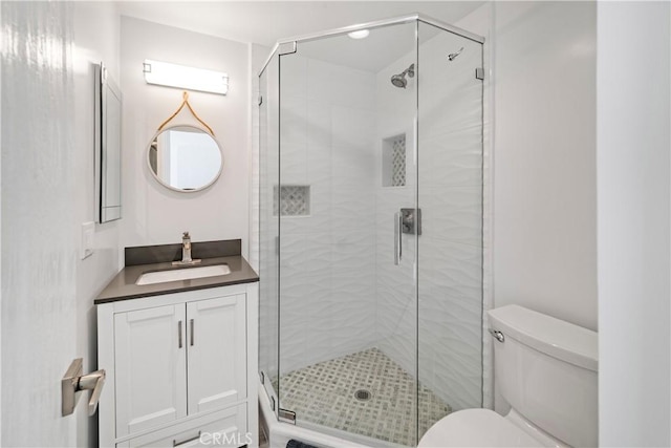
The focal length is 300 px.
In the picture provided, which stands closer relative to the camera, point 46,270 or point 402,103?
point 46,270

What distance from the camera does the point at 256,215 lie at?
211 centimetres

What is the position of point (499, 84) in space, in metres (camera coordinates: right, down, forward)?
(0.86, -0.73, 1.56)

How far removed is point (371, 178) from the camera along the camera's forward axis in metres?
1.93

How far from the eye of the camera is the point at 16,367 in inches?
13.0

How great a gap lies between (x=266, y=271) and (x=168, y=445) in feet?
3.28

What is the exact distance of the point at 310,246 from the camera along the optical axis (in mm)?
1991

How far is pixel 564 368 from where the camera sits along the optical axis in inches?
41.6

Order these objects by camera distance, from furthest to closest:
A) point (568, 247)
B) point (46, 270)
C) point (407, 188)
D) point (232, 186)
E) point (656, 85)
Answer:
point (232, 186) > point (407, 188) > point (568, 247) > point (46, 270) > point (656, 85)

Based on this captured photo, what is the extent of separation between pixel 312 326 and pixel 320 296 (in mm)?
210

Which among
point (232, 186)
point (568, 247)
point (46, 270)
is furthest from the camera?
point (232, 186)

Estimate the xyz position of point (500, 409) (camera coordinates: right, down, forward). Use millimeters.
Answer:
(862, 968, 1554)

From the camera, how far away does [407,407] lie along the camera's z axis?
5.43 feet

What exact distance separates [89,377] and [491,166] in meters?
1.78

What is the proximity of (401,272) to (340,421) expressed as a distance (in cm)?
88

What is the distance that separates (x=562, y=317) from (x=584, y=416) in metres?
0.40

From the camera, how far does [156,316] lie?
52.7 inches

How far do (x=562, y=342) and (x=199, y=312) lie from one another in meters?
1.52

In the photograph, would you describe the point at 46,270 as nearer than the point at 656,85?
No

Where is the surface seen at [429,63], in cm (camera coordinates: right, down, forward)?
(53, -90, 168)

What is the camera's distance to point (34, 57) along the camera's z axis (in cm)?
38

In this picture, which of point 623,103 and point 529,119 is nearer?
point 623,103

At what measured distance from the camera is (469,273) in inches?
66.9
